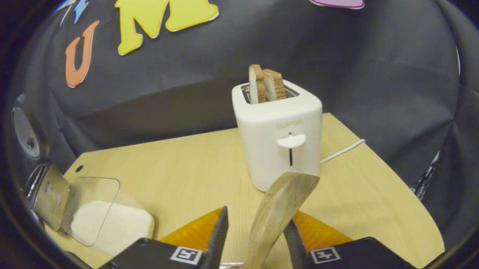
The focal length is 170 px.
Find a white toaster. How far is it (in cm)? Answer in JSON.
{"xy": [278, 123], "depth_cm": 21.1}
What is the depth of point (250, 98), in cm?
30.1
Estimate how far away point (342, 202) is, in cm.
22.8
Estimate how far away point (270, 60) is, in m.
0.362
